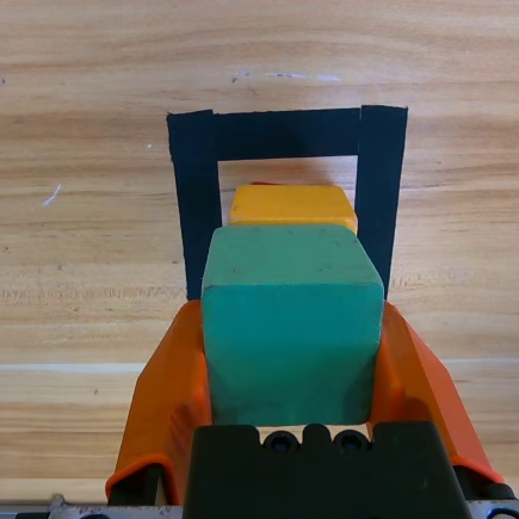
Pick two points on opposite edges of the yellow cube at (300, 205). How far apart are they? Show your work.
Physical size ≈ 4.0 cm
Opposite edges: (234, 202), (352, 209)
Apparent size = sqrt((352 - 234)^2 + (209 - 202)^2) = 118 px
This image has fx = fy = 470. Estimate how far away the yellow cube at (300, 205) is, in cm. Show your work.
Distance = focal length * physical size / apparent size = 470 * 4.0 / 118 = 15.9 cm
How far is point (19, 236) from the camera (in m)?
0.228
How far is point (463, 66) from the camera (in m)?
0.190
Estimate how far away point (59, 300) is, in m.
0.244
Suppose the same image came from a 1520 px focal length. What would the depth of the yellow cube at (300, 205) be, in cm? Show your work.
Distance = focal length * physical size / apparent size = 1520 * 4.0 / 118 = 51.5 cm
